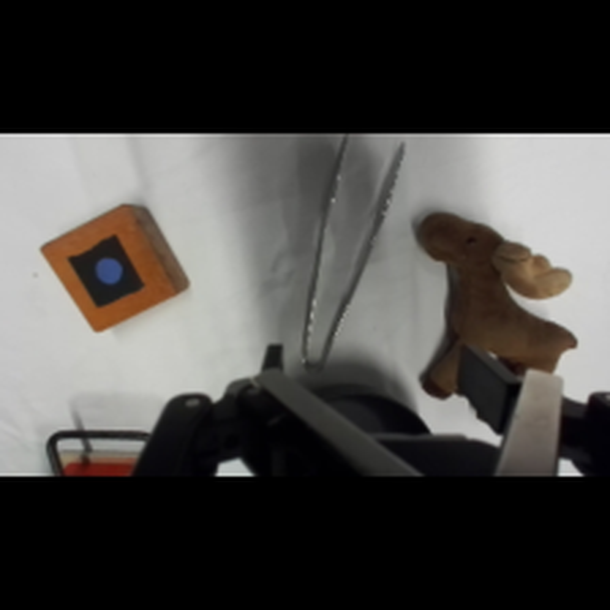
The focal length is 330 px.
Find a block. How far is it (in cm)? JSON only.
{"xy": [118, 265], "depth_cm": 29.7}
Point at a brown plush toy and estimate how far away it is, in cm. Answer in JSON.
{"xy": [483, 314], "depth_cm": 31.4}
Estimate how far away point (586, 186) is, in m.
0.339
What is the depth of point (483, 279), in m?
0.304
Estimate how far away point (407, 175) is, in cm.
32.9
